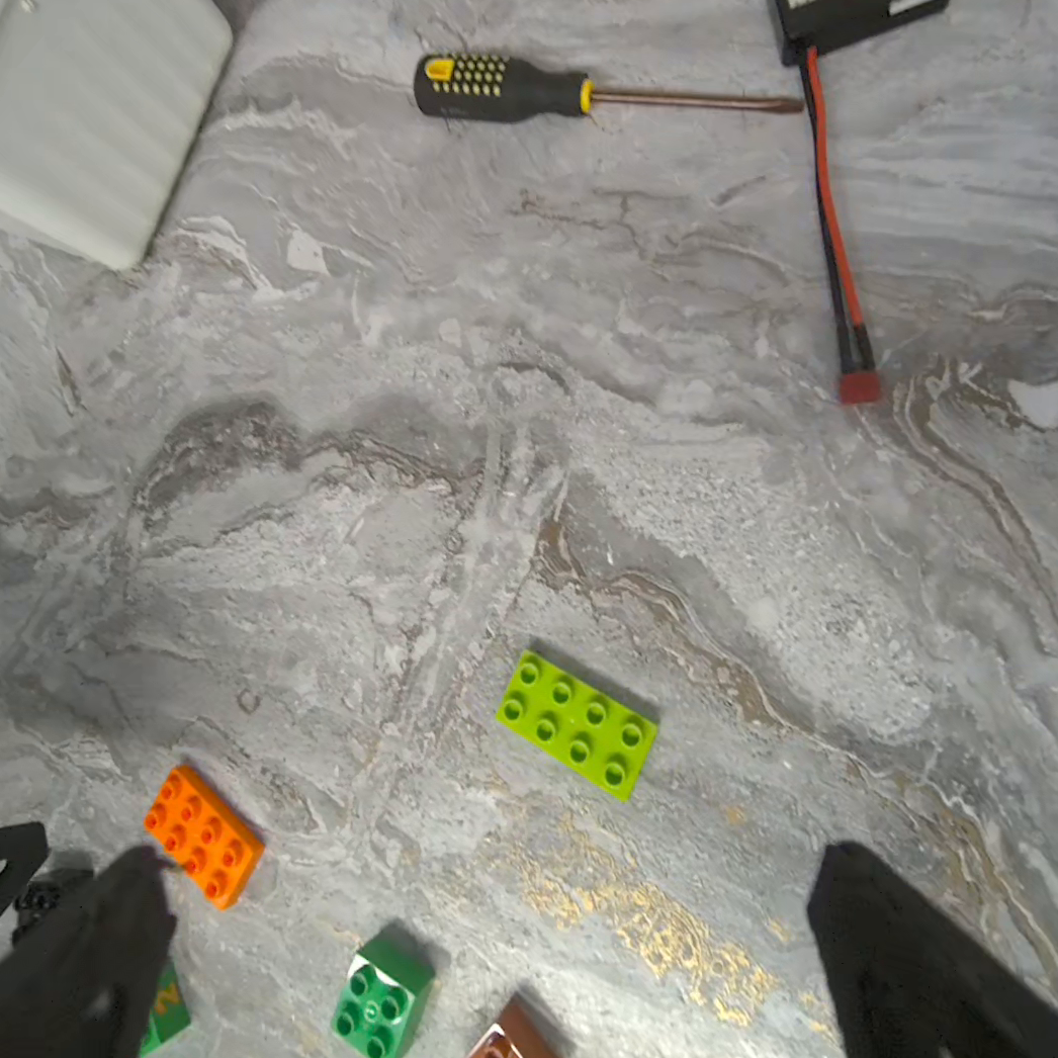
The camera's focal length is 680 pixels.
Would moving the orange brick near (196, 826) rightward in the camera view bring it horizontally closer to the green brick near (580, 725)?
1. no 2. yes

2. yes

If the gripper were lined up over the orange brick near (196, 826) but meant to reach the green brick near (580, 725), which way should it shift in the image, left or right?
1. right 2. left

1. right

